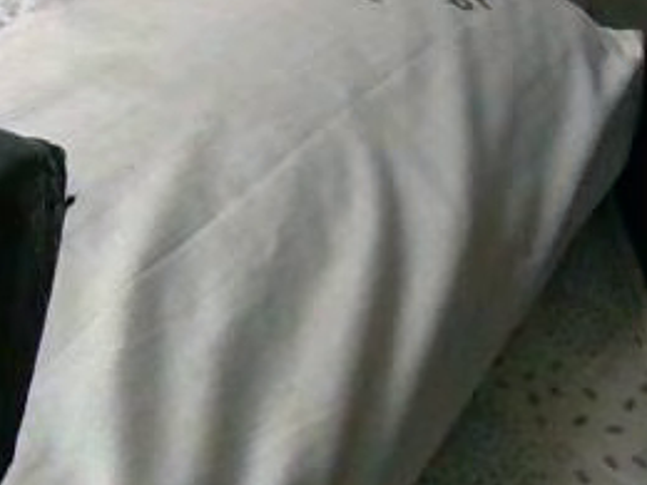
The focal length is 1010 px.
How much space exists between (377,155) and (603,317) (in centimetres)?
20.9

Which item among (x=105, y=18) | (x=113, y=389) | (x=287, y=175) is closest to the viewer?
(x=113, y=389)

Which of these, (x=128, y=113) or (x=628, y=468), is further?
(x=628, y=468)

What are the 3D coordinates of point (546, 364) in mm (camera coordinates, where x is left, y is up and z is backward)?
(-118, -63, -552)

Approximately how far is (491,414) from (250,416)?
0.205 meters

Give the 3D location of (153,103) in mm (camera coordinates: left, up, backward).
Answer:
(73, 60, -434)

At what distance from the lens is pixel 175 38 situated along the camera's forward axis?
0.475m

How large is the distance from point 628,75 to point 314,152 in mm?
238

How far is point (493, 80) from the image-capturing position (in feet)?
1.652

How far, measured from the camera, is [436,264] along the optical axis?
42.4 cm

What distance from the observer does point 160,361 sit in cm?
35.4

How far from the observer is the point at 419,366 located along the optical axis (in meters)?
0.408

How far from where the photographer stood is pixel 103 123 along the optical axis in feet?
1.389

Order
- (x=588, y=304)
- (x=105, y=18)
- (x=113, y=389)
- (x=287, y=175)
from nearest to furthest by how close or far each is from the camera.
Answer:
(x=113, y=389) < (x=287, y=175) < (x=105, y=18) < (x=588, y=304)

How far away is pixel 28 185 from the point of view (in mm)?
88

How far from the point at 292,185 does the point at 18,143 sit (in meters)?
0.326

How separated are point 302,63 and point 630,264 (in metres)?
0.255

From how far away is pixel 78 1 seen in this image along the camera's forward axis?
536 mm

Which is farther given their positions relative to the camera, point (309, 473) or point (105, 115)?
point (105, 115)

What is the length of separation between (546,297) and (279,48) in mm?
220

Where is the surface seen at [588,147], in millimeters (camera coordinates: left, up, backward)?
(-138, 49, -529)

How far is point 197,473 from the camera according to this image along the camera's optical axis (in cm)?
33.7
